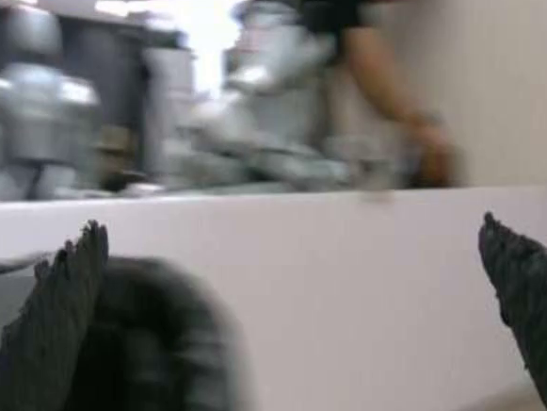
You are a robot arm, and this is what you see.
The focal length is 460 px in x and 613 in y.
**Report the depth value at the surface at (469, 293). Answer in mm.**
1059 mm

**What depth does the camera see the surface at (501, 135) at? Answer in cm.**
158.3 cm

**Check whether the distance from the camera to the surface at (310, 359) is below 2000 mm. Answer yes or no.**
yes

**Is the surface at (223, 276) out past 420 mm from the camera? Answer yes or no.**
yes

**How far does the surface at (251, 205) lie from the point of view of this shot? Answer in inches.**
30.5 in

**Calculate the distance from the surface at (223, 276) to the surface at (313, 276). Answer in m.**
0.178 m

